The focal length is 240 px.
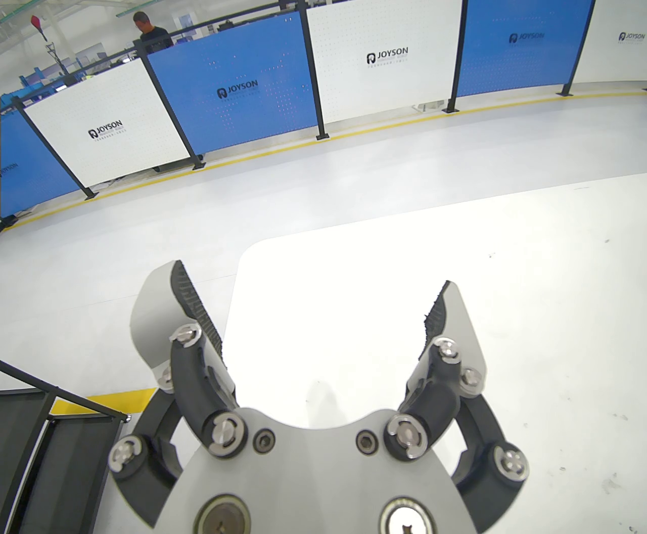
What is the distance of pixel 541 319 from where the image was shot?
0.265 meters

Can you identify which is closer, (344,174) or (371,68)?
(344,174)

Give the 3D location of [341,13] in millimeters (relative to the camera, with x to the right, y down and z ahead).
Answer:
(223, -2185, 1890)

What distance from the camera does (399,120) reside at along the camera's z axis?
2.585 m

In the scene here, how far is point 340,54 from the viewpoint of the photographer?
2.103 metres

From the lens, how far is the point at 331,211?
1.642m

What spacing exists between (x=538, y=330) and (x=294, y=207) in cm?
163.7

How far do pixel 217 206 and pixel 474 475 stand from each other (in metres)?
2.146

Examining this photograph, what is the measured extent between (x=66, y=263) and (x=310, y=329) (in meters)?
2.483

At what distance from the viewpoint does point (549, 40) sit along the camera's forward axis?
2060 millimetres

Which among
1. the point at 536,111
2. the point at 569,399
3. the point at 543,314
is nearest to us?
the point at 569,399

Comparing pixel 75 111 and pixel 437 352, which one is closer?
pixel 437 352

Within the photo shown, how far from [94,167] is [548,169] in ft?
13.478

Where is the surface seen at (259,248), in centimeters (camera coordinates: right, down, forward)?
(-10.2, -4.7, 44.6)

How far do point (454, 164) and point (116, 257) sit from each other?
263.1cm

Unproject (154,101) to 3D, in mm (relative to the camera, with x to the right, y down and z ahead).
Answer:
(-1493, -1602, 2138)

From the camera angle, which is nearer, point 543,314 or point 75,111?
point 543,314

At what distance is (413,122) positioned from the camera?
8.131 ft

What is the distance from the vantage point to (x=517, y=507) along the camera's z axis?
0.167 m

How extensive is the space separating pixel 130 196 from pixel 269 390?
300.9 cm

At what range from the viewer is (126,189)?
262.1cm

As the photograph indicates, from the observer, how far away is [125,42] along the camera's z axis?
244.2cm

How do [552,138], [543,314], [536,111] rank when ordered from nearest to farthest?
[543,314] → [552,138] → [536,111]
